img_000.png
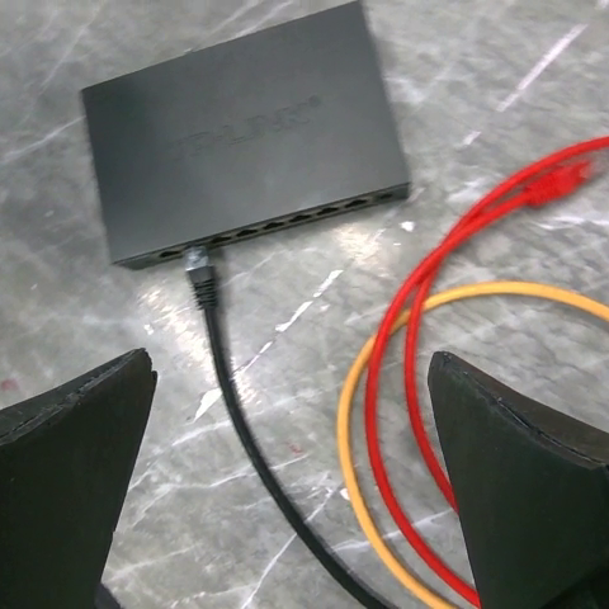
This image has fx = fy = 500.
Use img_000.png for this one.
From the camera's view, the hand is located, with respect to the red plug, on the left.
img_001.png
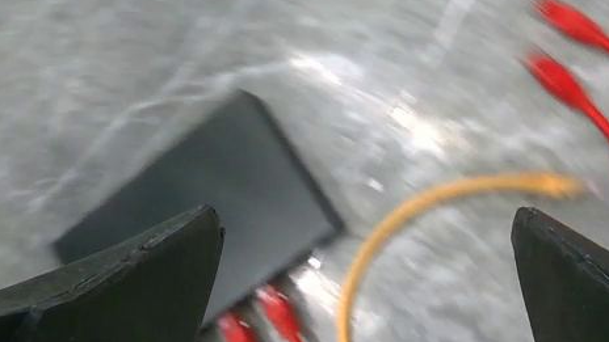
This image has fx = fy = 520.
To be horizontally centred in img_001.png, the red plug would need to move left.
